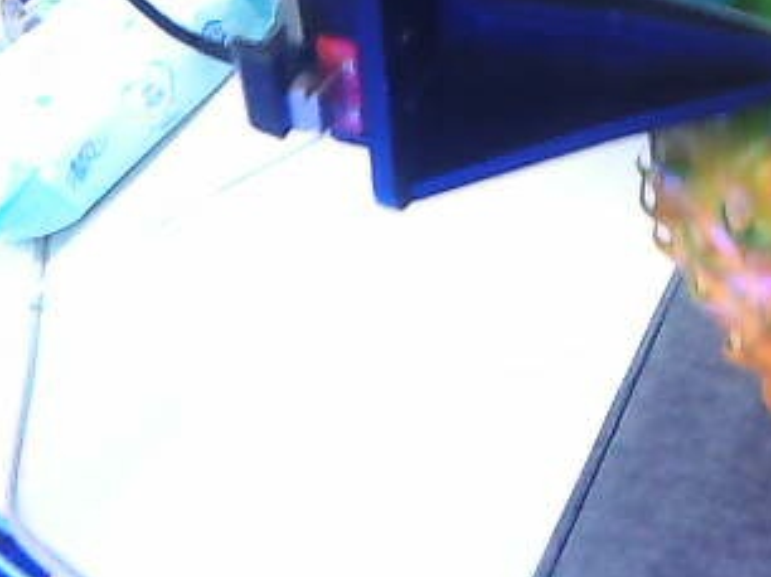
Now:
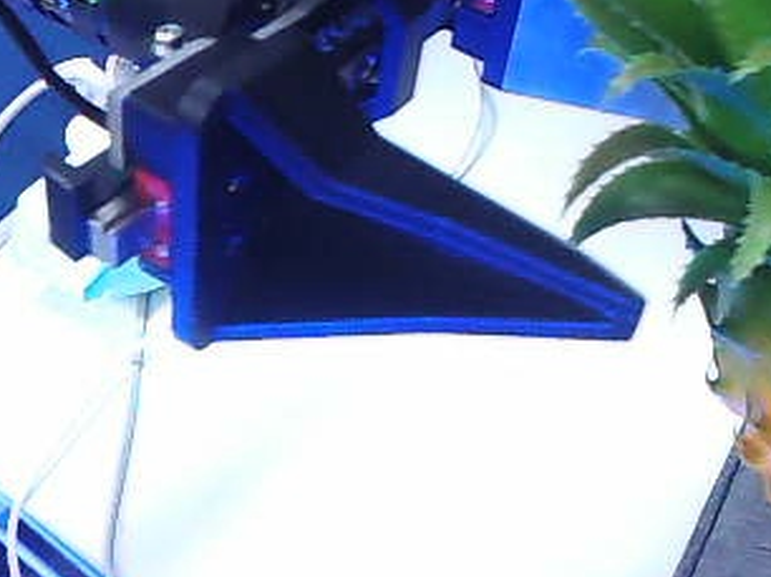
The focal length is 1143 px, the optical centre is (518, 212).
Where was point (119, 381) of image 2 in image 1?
[21, 326]
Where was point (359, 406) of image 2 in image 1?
[264, 336]
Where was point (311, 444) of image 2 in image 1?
[216, 376]
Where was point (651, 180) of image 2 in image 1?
moved
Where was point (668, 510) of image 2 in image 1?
[573, 418]
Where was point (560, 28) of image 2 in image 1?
out of view
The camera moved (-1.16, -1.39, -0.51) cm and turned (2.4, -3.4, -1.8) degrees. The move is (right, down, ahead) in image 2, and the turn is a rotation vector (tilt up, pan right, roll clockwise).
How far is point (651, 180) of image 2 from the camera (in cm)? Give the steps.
Match in image 1: it moved, so can't triangulate
Depth ≈ 21.0 cm
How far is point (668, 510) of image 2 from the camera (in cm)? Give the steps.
Match in image 1: (573, 418)
Lens distortion: small
Corrected for the turn = (573, 418) rotated by (-2.4, 3.4, 1.8) degrees = (635, 472)
Parallax in y = 472 − 510 = -38 px
Pixels from centre = 472 − 212 = 260 px
Depth = (focal length × move down − pixels from centre × move ahead) ÷ parallax = (1143 × (-1.39) − 260 × (-0.51)) ÷ (-38) = (-1588.77 − (-132.6)) ÷ (-38) = -1456.17 ÷ (-38) = 38.3 cm
